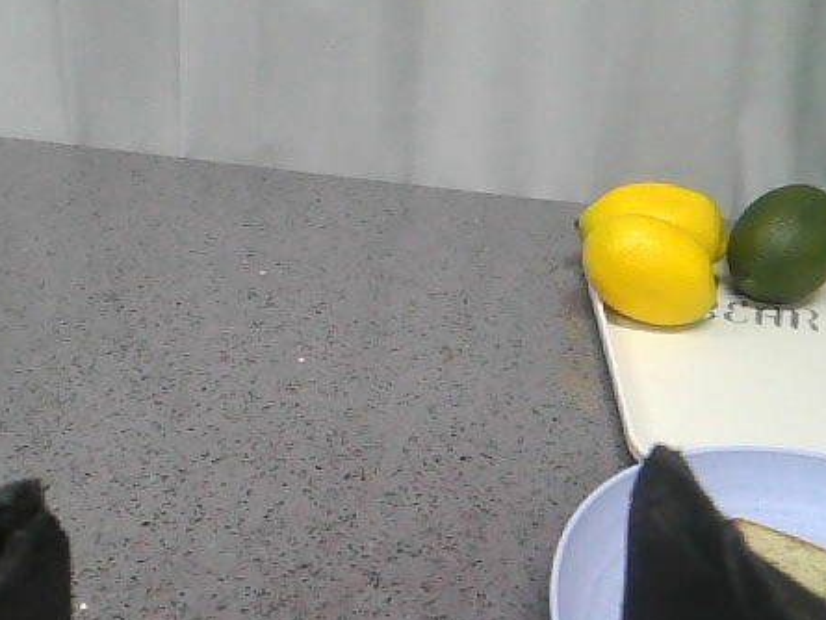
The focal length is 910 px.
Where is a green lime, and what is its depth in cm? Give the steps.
Pixel: (789, 236)
Edge pixels: (750, 296), (825, 191)
Apparent span = √((825 - 750)² + (296 - 191)²) = 129 px
True span ≈ 7.6 cm
Depth = focal length × true span / apparent span = 910 × 7.6 / 129 = 53.6 cm
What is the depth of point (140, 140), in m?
0.725
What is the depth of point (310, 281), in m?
0.566
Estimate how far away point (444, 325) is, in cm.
53.0
